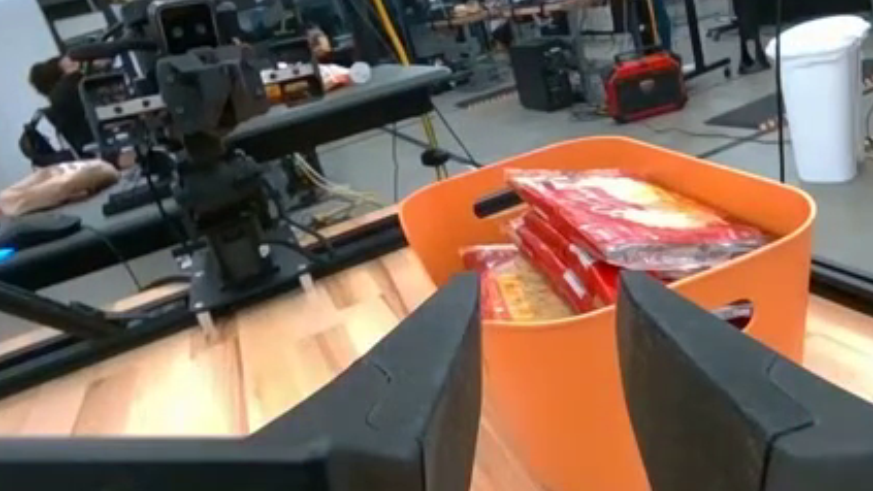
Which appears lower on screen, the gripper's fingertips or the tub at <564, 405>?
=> The tub at <564, 405>
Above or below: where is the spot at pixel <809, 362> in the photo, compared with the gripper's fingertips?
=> Below
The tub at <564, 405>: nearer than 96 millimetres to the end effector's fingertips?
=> No
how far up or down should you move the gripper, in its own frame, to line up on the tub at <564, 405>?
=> Down: 143 millimetres
